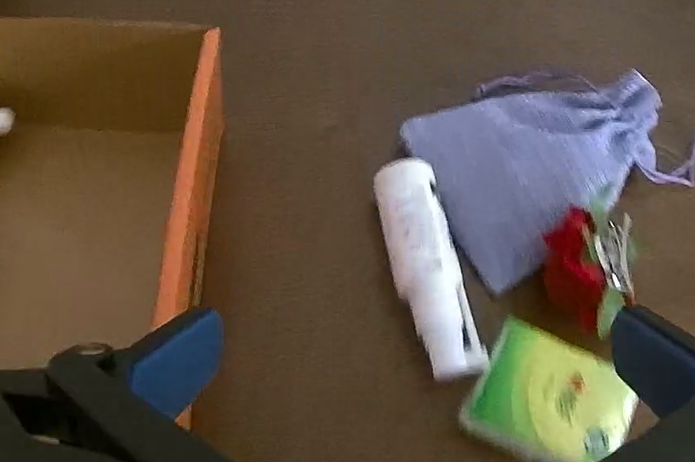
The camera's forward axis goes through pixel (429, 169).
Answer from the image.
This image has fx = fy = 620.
Operator: Where in 3D space is the white tube, relative to the camera? Use the camera axes x right, y down, z forward and give the answer in centimetres.
Robot: 0.2, 4.4, 25.7
Operator: Estimate where the green packet is relative to the camera in 3D, returning x, y, z in centimetres with axes x right, y down, z forward.
Robot: 5.3, 9.8, 23.8
Operator: From the gripper camera's point of view, where exactly is the purple drawstring pouch? Please answer with x, y, z in centimetres using the axes x right, y down, z forward.
Robot: 5.1, -0.6, 30.0
